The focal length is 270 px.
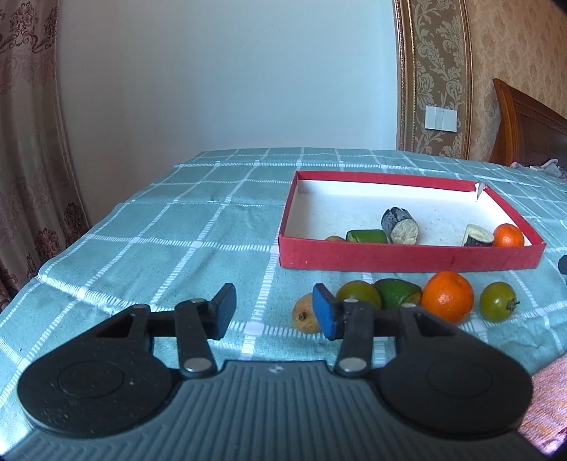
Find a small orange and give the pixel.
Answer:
(509, 236)

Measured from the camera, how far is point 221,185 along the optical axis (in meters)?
0.453

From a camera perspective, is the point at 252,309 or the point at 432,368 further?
the point at 252,309

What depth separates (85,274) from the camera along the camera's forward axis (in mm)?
236

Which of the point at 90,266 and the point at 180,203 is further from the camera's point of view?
the point at 180,203

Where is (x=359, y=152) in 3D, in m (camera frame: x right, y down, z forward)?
(0.218, -0.189, 0.646)

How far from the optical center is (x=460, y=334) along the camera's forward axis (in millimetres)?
64

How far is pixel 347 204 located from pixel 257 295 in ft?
0.649

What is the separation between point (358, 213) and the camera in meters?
0.329

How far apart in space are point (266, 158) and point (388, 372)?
60.3cm

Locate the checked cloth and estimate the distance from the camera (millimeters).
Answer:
[160, 248], 283 millimeters

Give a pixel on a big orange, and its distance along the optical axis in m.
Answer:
(447, 296), 0.153 m

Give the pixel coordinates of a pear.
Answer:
(305, 314)

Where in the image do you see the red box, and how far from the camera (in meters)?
[408, 261], 0.215 meters

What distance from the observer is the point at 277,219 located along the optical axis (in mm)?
334

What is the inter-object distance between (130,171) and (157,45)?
0.468 m

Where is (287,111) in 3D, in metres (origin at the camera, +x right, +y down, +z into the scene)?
(0.040, -0.384, 0.837)

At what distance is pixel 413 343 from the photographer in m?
0.065

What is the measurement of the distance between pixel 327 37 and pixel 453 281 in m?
0.884

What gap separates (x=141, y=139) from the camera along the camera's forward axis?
2.685ft

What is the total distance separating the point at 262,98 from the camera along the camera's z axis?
2.657 feet

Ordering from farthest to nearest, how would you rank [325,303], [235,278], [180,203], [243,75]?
[243,75], [180,203], [235,278], [325,303]
